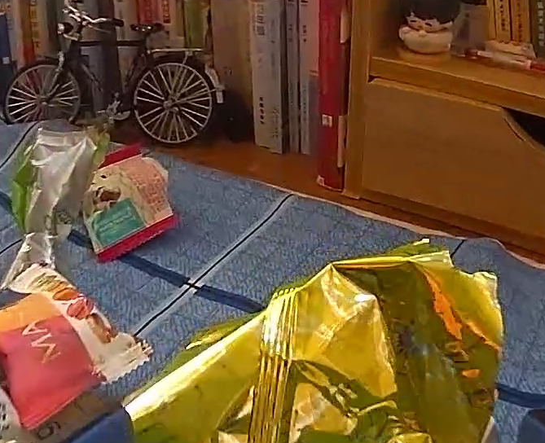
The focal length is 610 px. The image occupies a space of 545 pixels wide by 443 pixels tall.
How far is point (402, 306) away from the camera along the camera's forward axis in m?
0.14

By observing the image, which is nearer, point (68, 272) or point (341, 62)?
point (68, 272)

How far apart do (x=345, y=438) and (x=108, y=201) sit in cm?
24.0

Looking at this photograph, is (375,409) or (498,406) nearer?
(375,409)

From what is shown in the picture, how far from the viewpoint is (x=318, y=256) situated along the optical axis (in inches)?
12.46

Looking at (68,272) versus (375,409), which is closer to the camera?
(375,409)

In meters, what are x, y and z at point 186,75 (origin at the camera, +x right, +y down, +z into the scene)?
(-0.064, -0.107, 0.435)

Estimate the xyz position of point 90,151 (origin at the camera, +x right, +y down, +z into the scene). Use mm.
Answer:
(-93, -36, 298)

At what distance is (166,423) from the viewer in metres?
0.12

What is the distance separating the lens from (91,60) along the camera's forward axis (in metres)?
0.46

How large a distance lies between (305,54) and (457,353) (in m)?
0.29

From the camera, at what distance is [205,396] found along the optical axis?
0.12 m

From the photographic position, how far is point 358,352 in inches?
5.04

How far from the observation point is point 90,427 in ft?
0.35

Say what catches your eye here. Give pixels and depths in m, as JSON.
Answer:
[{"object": "foil bag", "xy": [329, 396], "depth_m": 0.122}]

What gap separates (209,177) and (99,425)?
0.928 ft

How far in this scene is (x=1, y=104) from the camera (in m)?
0.49

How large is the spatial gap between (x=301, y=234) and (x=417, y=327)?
0.644ft
